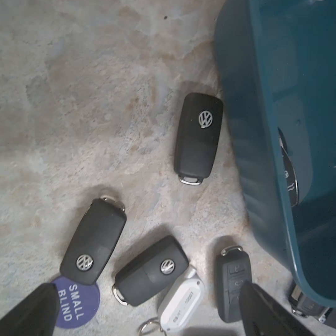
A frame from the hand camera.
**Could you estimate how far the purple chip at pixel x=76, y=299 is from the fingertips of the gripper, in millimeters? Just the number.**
115

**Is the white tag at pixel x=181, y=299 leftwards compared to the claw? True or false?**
false

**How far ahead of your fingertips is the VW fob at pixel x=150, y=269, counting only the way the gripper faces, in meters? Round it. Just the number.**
0.06

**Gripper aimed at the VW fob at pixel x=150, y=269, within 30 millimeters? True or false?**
false

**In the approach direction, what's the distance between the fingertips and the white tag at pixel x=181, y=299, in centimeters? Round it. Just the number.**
6

